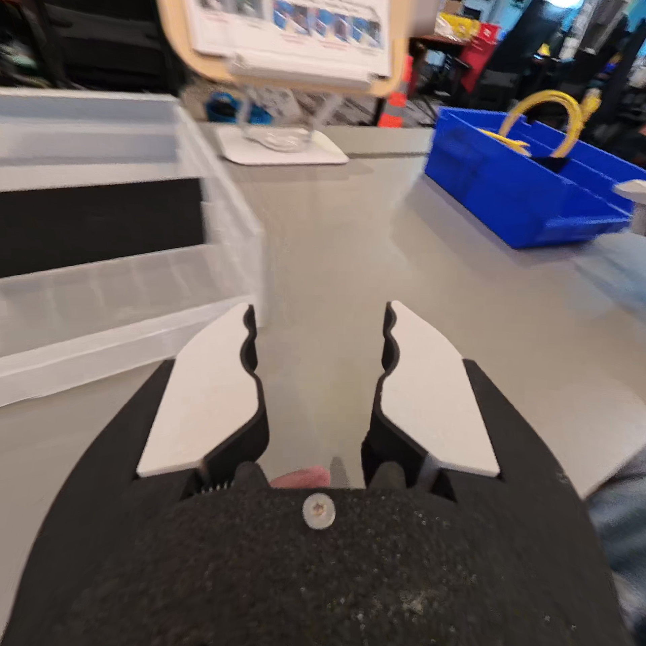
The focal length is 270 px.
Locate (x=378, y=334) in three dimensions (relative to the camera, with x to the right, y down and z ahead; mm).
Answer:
(54, 11, 266)

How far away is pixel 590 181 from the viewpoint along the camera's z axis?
0.45 m

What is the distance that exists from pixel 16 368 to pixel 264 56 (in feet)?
1.41

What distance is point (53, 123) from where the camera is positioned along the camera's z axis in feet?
0.92

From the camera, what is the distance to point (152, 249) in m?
0.28

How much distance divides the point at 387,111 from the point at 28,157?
2041 mm

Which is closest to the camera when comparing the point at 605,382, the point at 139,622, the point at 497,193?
the point at 139,622

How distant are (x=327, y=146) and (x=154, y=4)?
1.34m

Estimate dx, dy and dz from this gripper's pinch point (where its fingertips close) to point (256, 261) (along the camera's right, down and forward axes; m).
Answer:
(-0.043, -0.031, 0.038)

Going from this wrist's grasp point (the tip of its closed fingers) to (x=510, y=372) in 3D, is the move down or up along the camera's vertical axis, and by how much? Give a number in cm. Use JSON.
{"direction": "down", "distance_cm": 5.7}

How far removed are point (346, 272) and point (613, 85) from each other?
224.4cm

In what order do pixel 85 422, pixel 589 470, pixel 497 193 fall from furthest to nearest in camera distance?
pixel 497 193, pixel 589 470, pixel 85 422

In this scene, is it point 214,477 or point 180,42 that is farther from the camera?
point 180,42

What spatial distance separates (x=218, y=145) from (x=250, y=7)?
0.636 feet

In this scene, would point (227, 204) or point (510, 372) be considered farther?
point (510, 372)

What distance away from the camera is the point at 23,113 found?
26.5cm

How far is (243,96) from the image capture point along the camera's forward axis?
0.42 metres

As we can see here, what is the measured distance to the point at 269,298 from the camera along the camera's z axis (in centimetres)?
27.5

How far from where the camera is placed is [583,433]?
229mm

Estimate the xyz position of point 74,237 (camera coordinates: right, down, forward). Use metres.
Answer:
(-0.222, -0.076, 0.242)

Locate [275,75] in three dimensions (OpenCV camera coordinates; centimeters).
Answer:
(-6.4, -33.0, 36.2)

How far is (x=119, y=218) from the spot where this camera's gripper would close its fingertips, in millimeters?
229

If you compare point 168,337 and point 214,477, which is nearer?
point 214,477

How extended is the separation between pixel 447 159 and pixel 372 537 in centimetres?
58.7

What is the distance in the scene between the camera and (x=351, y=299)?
0.950 feet

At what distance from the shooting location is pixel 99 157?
1.033ft

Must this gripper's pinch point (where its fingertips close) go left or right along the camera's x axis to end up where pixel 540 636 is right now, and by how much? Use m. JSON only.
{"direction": "right", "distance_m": 0.031}
